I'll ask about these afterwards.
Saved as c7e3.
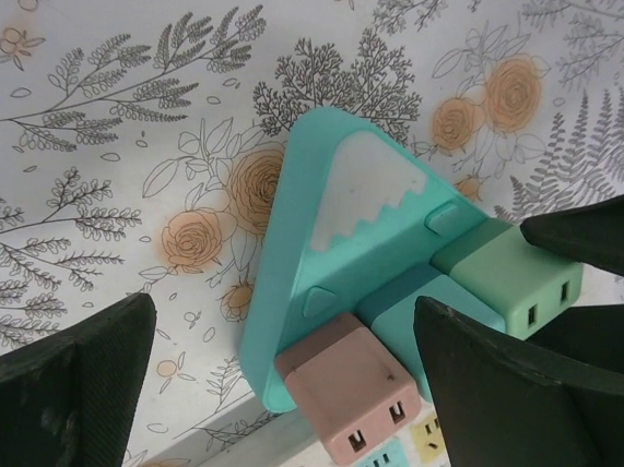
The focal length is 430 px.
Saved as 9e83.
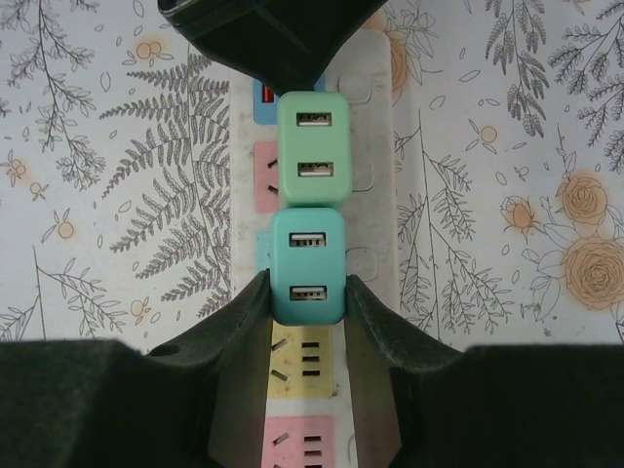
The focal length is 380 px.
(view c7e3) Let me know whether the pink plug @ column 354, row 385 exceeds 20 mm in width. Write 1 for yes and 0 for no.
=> 1
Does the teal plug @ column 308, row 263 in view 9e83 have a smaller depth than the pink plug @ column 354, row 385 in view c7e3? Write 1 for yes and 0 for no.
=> 1
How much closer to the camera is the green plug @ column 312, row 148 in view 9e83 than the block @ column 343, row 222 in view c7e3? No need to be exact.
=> 34 mm
